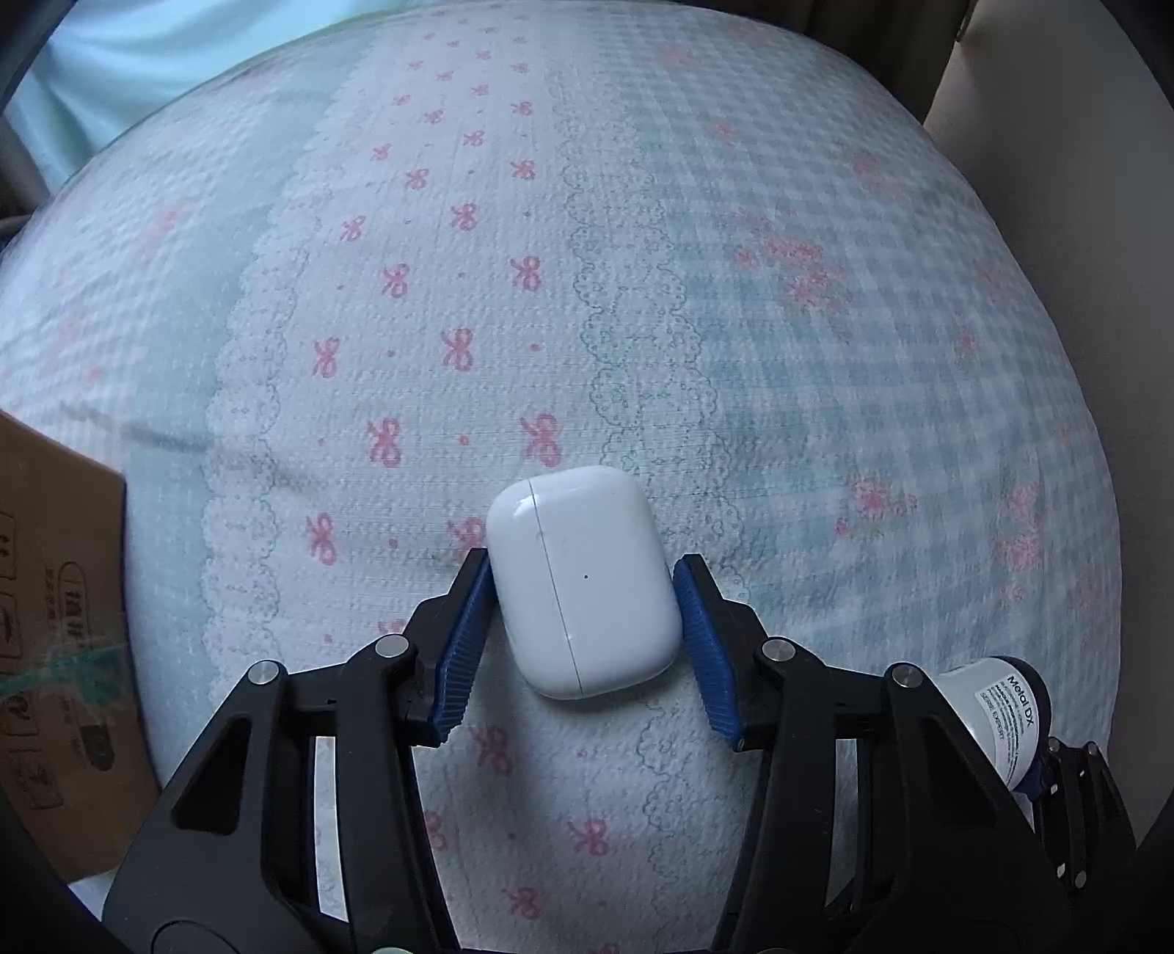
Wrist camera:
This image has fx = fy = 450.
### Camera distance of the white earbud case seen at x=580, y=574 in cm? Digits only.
10.0

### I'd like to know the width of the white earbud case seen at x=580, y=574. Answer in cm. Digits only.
4.0

